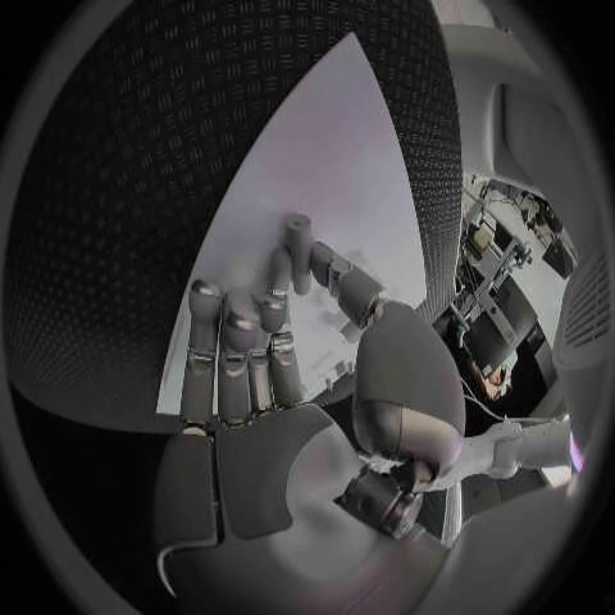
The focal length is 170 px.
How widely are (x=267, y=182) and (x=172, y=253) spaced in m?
0.07

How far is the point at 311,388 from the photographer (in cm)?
37.6

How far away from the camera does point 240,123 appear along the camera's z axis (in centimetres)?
6.3

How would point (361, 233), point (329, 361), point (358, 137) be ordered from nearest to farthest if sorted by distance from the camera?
point (358, 137), point (361, 233), point (329, 361)

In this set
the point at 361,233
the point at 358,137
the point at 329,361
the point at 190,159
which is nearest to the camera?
the point at 190,159

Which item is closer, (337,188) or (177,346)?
(337,188)

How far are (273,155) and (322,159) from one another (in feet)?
0.10

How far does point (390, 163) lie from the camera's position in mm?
101

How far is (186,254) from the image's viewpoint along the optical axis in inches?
3.68

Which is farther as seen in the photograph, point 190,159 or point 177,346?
point 177,346

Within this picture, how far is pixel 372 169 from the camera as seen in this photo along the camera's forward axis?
0.10 m

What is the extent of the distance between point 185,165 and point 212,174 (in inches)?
0.60

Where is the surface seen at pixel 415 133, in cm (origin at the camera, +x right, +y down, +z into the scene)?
(9.0, -11.0, 9.3)

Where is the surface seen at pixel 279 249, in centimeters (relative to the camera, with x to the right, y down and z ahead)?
(-1.6, -3.1, 11.4)

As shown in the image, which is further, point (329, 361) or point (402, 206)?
point (329, 361)

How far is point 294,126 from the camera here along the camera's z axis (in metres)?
0.07

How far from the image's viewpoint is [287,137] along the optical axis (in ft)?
0.24

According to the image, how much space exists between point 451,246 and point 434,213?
0.443 feet

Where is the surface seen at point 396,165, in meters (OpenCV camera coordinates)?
(0.072, -0.087, 0.104)

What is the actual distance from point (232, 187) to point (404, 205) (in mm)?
144

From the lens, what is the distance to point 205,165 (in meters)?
0.07

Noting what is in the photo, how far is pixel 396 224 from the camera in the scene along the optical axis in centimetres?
14.5

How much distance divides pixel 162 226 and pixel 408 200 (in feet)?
0.63
